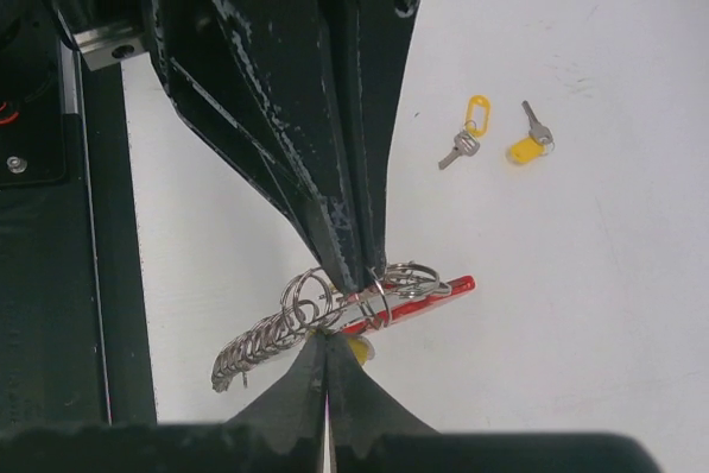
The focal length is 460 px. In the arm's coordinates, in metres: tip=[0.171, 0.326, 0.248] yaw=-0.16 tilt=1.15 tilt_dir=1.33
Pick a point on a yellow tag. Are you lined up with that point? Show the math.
Yellow tag: pixel (525, 151)
Going straight down, the gripper lands at: (278, 386)
Offset right in the image ≈ 0.239 m
Offset up in the image ≈ 0.232 m
Image right, in the arm's axes = (cos(yaw), sin(yaw)) = (cos(-0.16), sin(-0.16)) = (0.987, -0.159)
Image up, in the arm's axes = (-sin(yaw), cos(yaw)) = (0.159, 0.987)
Move = offset right × image right + offset up × image up = 0.239 × (0.987, -0.159) + 0.232 × (0.159, 0.987) = (0.273, 0.191) m
New position = tip + move = (0.171, 0.326) + (0.273, 0.191) = (0.444, 0.517) m
Length of the move = √(0.273² + 0.191²) = 0.333 m
Lined up (within 0.02 m)? 0.333 ≥ 0.02, so no
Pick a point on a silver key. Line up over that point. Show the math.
Silver key: pixel (464, 143)
Going straight down, the gripper lands at: (278, 386)
Offset right in the image ≈ 0.176 m
Offset up in the image ≈ 0.237 m
Image right, in the arm's axes = (cos(yaw), sin(yaw)) = (cos(-0.16), sin(-0.16)) = (0.987, -0.159)
Image up, in the arm's axes = (-sin(yaw), cos(yaw)) = (0.159, 0.987)
Move = offset right × image right + offset up × image up = 0.176 × (0.987, -0.159) + 0.237 × (0.159, 0.987) = (0.211, 0.206) m
New position = tip + move = (0.171, 0.326) + (0.211, 0.206) = (0.382, 0.532) m
Length of the move = √(0.211² + 0.206²) = 0.295 m
Already lined up (within 0.02 m)? 0.295 ≥ 0.02, so no
